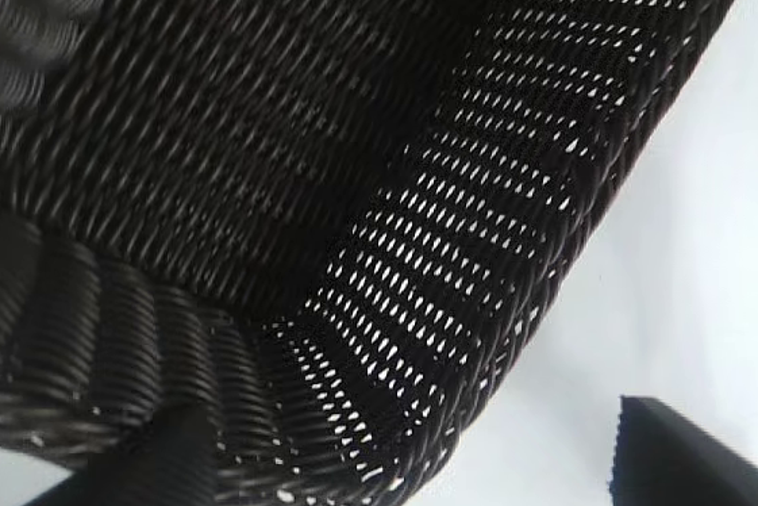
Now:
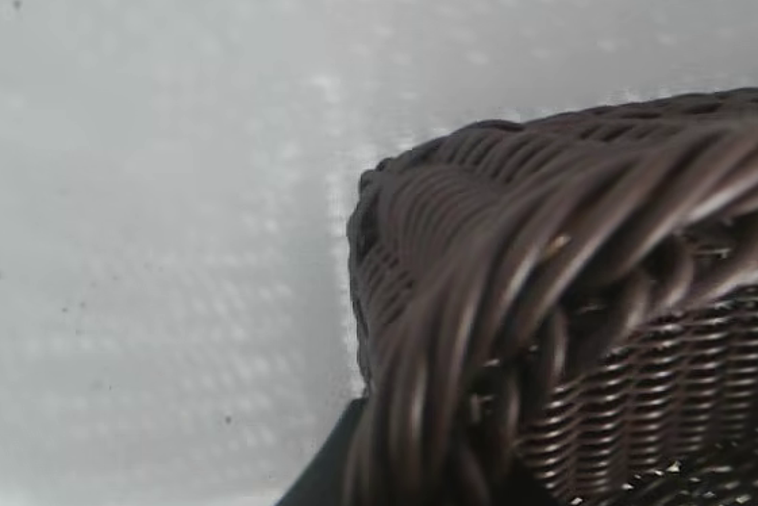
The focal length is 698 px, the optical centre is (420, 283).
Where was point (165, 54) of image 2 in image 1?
out of view
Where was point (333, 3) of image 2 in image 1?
out of view
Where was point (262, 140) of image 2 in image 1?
out of view
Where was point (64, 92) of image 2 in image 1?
out of view
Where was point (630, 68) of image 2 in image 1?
out of view
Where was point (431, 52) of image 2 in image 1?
out of view
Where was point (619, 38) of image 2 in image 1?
out of view
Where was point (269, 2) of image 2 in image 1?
out of view
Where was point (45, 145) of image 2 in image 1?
out of view
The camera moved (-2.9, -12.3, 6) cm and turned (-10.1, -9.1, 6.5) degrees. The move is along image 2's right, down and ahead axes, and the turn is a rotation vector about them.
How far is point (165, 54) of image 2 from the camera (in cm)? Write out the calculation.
Match in image 1: out of view, so can't triangulate
Depth by eye ≈ 15.2 cm
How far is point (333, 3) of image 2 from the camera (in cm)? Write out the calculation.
Match in image 1: out of view, so can't triangulate
Depth by eye ≈ 16.1 cm
